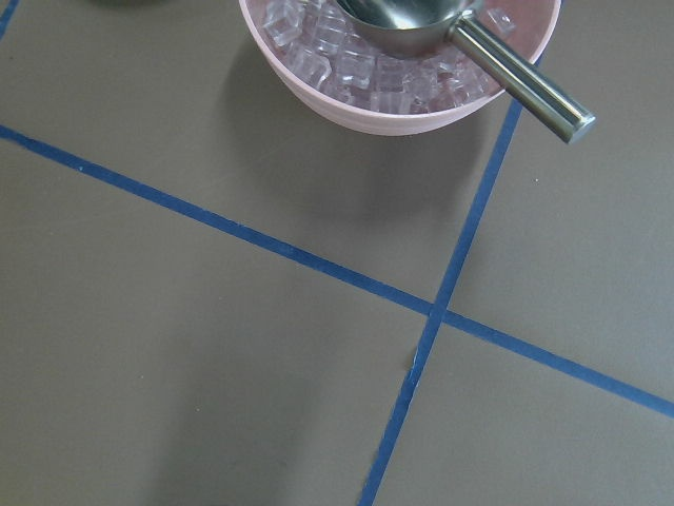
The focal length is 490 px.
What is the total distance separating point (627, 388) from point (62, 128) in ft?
1.520

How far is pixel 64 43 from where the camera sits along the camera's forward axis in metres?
0.383

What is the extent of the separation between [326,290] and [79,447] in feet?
0.664

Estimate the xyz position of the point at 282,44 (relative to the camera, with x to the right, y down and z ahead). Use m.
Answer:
(-0.038, -0.140, 0.330)

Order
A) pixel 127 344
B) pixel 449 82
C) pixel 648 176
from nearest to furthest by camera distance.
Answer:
pixel 449 82, pixel 127 344, pixel 648 176

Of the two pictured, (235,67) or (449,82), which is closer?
(449,82)

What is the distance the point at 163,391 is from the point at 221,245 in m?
0.111

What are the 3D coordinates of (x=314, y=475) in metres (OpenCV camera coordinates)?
(-0.017, 0.156, 0.338)

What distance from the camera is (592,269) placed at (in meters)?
0.366

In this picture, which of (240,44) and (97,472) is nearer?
(97,472)

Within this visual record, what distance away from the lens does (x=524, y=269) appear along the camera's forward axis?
36.5 centimetres

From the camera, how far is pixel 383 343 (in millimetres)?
353

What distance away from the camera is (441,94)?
0.326 metres

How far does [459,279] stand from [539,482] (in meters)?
0.151

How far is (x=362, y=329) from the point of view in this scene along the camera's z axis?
35.4 centimetres

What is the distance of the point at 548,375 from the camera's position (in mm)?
353

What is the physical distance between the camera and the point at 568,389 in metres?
0.351

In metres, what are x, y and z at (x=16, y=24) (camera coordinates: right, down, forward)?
(-0.256, -0.180, 0.384)

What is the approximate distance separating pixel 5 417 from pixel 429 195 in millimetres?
341

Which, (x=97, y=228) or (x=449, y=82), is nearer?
(x=449, y=82)

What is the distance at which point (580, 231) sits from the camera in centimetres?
37.0

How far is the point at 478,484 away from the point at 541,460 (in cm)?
4.8

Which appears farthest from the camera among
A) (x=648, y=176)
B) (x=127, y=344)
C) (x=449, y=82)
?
(x=648, y=176)
